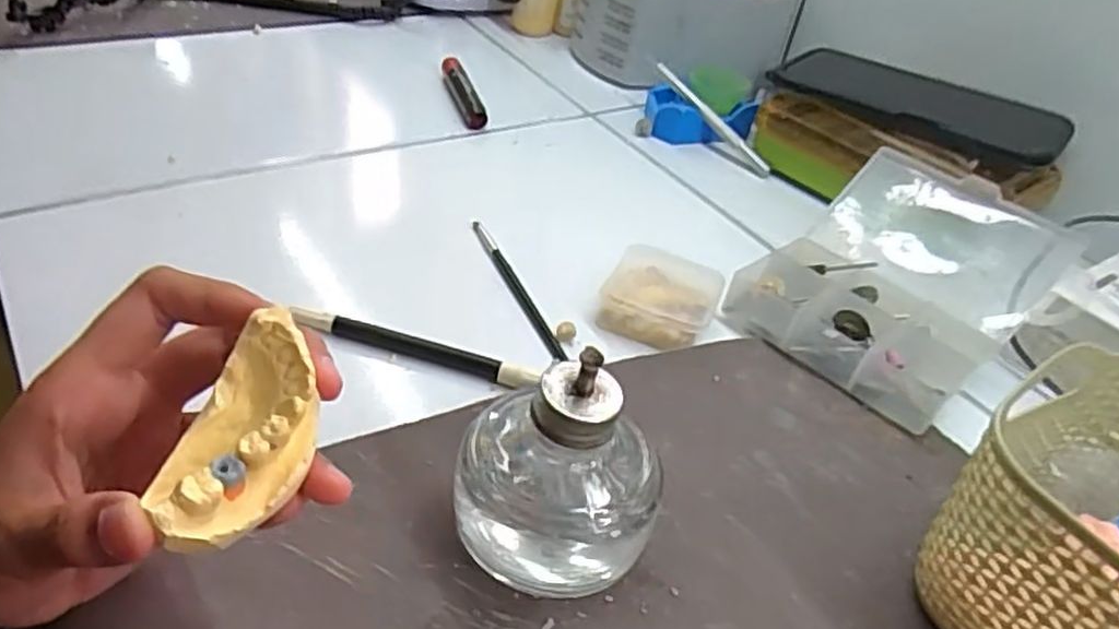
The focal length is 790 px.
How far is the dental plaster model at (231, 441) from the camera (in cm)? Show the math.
Endpoints: (294, 320), (161, 543)
Actual size ≈ 6.7 cm
Apparent size = sqrt((294 - 161)^2 + (543 - 320)^2) = 260 px
Distance from the camera = focal length * actual size / apparent size = 790 * 6.7 / 260 = 20.4 cm
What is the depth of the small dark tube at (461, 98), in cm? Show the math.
Endpoints: (445, 57), (483, 130)
Actual size ≈ 6.1 cm
Apparent size = sqrt((483 - 445)^2 + (130 - 57)^2) = 82 px
Distance from the camera = focal length * actual size / apparent size = 790 * 6.1 / 82 = 58.8 cm
